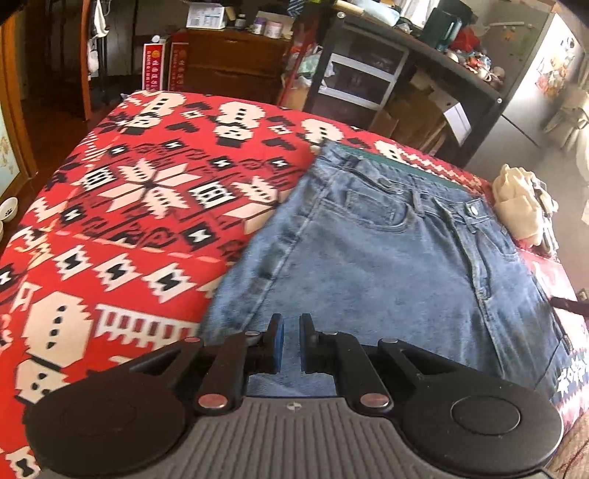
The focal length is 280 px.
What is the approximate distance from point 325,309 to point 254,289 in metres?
0.06

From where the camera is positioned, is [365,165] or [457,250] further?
[365,165]

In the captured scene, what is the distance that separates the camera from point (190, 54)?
3.305 ft

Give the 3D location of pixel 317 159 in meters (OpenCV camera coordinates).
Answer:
(0.027, -0.115, 0.310)

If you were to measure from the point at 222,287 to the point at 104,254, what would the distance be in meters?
0.10

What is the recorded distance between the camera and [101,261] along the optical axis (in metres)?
0.18

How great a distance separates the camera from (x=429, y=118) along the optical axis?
3.922 ft

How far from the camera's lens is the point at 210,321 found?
172 mm

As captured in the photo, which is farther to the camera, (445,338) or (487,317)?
(487,317)

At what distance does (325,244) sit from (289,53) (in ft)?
4.10

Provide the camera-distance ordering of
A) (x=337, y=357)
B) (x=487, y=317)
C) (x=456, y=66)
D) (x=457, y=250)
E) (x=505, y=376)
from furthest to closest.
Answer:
(x=456, y=66) > (x=457, y=250) > (x=487, y=317) > (x=505, y=376) > (x=337, y=357)

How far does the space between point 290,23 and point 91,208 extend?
4.319ft

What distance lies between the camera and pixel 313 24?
3.008 ft

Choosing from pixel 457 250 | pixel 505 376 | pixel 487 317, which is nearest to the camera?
pixel 505 376

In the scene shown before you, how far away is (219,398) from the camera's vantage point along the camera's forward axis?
0.06m

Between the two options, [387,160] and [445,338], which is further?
[387,160]

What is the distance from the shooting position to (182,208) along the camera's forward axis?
23.3cm

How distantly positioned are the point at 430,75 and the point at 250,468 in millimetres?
1741

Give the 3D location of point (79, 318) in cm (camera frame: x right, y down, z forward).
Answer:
(-15.4, 4.4, 14.7)

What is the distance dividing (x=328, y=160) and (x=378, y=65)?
4.570 feet

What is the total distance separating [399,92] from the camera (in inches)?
52.27

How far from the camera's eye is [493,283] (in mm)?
278

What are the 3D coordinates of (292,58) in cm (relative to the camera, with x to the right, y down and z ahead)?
(-1.0, -94.6, 106.2)
